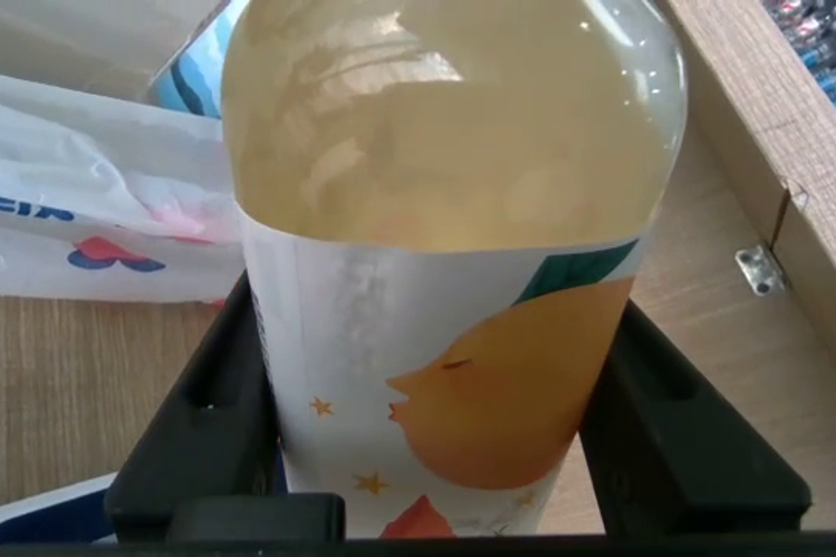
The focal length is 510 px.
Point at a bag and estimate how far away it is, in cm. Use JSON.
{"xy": [54, 187], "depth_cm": 14.2}
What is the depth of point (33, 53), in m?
0.23
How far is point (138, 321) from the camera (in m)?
0.21
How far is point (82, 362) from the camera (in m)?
0.19
